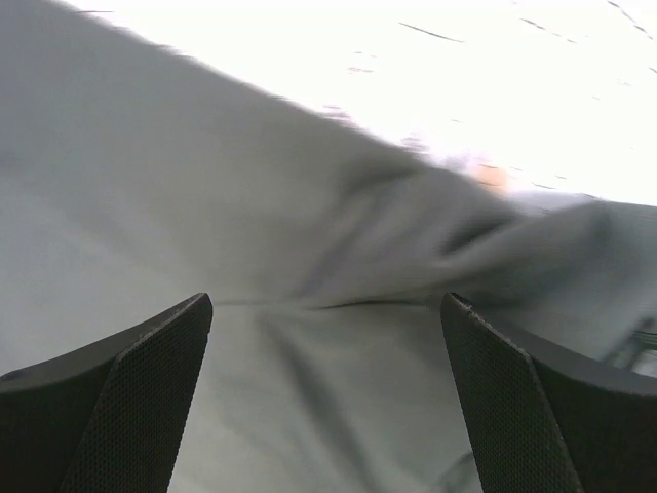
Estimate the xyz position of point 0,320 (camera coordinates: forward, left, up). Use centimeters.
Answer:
(25.6, 21.0, -4.5)

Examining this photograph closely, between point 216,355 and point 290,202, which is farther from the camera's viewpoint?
point 216,355

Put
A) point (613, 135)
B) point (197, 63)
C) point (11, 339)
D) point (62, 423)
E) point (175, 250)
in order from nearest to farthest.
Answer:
point (62, 423) → point (613, 135) → point (197, 63) → point (175, 250) → point (11, 339)

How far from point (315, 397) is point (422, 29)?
0.175 metres

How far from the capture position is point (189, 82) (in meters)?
0.184

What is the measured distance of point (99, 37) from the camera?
7.48 inches

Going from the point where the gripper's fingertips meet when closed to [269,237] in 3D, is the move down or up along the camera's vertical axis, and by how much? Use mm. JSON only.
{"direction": "up", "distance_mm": 25}

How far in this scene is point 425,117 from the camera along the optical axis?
16.2 centimetres

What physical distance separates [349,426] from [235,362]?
0.068 metres

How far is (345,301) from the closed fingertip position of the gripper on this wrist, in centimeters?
4.0

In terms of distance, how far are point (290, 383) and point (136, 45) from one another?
0.181 meters

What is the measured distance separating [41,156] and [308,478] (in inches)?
9.00

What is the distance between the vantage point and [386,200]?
0.564 ft

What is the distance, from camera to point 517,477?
89 mm

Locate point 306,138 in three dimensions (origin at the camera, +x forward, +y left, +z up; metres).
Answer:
(0.177, 0.010, 0.049)

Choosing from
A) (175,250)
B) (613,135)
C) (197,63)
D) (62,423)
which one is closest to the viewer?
(62,423)

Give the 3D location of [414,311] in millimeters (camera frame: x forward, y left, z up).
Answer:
(181, -38, -27)

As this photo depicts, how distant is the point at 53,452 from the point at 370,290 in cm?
13.2

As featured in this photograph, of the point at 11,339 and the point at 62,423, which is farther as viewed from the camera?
the point at 11,339

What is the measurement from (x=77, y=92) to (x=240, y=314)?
0.455 ft

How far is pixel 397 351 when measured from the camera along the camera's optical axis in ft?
0.619

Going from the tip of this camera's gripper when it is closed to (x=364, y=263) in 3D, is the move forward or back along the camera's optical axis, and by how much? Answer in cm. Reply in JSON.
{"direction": "forward", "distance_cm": 2.9}

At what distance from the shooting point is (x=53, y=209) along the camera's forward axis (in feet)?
0.730

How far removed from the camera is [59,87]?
7.98 inches

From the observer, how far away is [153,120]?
19.4 centimetres

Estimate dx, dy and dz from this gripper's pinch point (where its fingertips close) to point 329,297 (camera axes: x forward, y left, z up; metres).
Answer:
(0.041, -0.001, -0.003)

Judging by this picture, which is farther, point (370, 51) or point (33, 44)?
point (33, 44)
